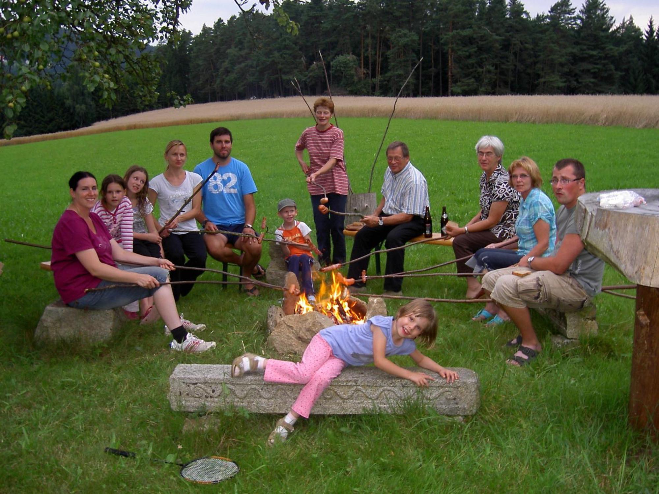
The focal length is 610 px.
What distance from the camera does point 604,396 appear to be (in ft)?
11.8

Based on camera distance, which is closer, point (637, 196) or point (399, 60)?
point (637, 196)

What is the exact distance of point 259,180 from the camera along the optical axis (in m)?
16.7

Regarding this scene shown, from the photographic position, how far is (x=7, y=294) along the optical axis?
21.5ft

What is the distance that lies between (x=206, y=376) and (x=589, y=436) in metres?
2.18

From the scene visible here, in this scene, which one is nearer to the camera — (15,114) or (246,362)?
(246,362)

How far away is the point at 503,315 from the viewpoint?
17.3ft

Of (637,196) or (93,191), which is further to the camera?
(93,191)

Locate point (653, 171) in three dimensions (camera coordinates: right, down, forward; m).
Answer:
(7.51, -1.75, 14.04)

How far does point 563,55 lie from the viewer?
53.9m

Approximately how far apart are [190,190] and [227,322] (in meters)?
1.68

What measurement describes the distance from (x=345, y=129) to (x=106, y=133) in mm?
22075

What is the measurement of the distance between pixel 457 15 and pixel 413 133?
1341 inches

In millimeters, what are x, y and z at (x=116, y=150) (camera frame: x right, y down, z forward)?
(-10170, -4608, 28953)

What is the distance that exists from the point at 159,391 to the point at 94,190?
1662 millimetres

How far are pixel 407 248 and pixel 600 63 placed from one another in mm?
53830

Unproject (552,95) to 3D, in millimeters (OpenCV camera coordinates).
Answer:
(17230, -11772, 46875)

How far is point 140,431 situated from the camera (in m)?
3.66

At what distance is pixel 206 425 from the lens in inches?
141

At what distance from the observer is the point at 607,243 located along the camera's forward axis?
2875 millimetres

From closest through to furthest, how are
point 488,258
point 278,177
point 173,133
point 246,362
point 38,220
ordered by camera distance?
point 246,362, point 488,258, point 38,220, point 278,177, point 173,133

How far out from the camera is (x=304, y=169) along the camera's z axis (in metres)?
7.20

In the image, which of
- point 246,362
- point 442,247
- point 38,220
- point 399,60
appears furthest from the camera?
point 399,60
